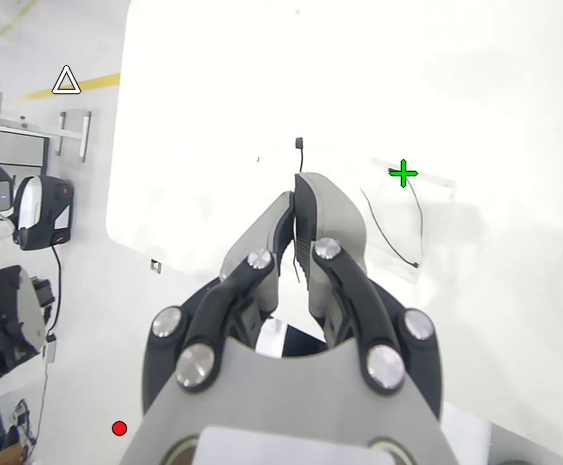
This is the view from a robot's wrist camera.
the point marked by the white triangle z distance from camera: 254.9 cm
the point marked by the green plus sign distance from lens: 24.8 cm
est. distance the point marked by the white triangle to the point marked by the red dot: 323.4 cm
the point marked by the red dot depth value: 220.3 cm
